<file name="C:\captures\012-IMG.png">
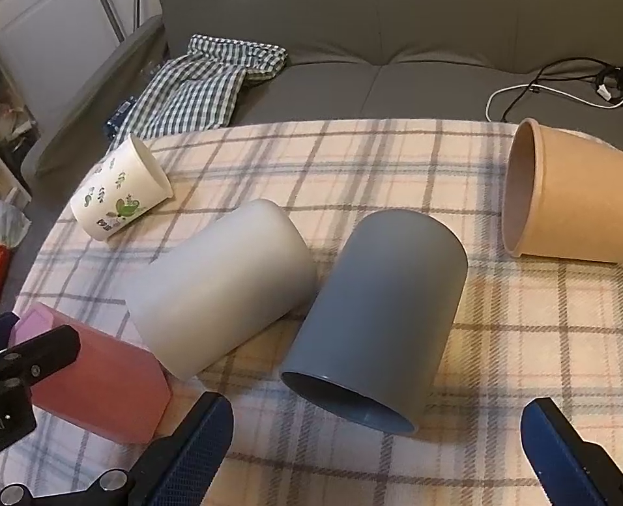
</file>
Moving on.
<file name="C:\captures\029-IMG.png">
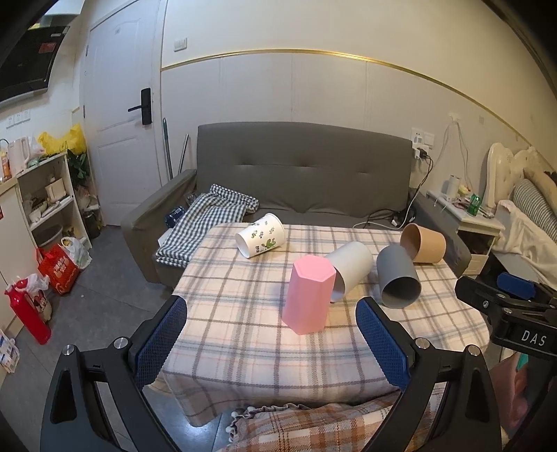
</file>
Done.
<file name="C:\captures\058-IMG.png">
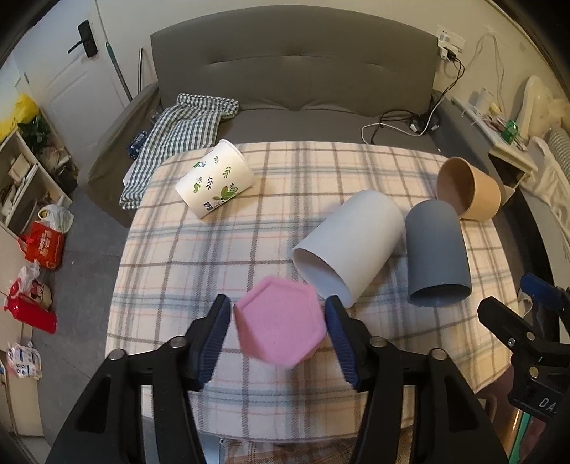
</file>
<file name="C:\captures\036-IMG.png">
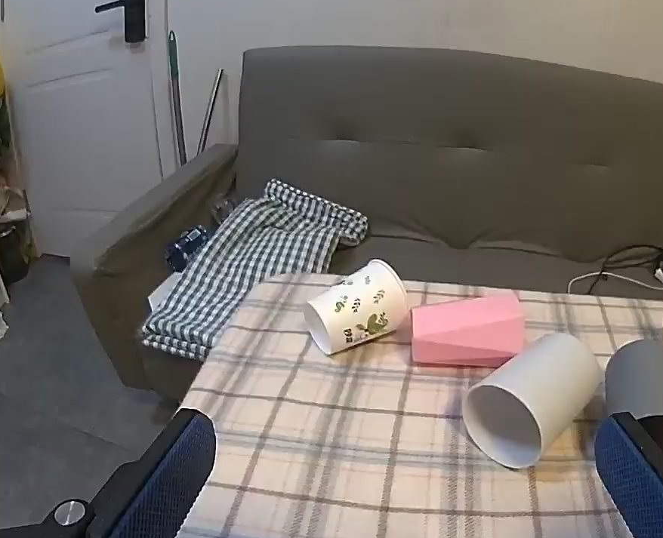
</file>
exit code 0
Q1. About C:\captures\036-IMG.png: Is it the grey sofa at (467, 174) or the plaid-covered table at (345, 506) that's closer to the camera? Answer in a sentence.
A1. The plaid-covered table is in front.

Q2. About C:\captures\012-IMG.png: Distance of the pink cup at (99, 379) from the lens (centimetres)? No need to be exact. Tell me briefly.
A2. Depth: 19 centimeters.

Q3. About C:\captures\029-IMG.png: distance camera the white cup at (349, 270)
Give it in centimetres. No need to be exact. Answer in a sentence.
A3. The depth is 30 centimeters.

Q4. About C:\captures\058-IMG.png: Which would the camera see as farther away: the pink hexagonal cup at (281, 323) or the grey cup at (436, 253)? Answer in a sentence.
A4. The more distant is the grey cup.

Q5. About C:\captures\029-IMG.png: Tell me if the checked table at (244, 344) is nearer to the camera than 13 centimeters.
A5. No.

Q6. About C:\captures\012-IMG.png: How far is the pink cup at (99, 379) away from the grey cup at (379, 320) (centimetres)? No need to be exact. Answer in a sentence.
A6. I'd say 15 centimeters.

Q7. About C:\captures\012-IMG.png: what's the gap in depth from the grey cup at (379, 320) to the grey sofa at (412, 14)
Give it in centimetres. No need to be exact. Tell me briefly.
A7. 56 centimeters more distance.

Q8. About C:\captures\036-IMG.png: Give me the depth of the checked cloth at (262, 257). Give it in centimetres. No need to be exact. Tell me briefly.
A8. About 92 centimeters from the camera.

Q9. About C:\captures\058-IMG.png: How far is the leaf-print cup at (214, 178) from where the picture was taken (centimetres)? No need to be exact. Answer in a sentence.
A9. I'd say 23 centimeters.

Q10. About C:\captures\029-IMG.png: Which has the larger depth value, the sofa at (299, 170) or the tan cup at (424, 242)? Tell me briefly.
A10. Probably the sofa.

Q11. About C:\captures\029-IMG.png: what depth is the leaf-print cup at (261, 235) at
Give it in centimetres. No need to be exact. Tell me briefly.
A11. Close to 40 centimeters.

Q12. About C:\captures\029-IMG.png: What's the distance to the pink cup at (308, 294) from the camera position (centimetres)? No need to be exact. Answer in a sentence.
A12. I'd say 24 centimeters.

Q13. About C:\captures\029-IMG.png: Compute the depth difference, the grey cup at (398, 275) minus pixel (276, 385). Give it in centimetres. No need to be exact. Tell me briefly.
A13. Estimated 7 centimeters.

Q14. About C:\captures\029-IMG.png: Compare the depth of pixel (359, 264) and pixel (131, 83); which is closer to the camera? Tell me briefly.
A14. pixel (359, 264)

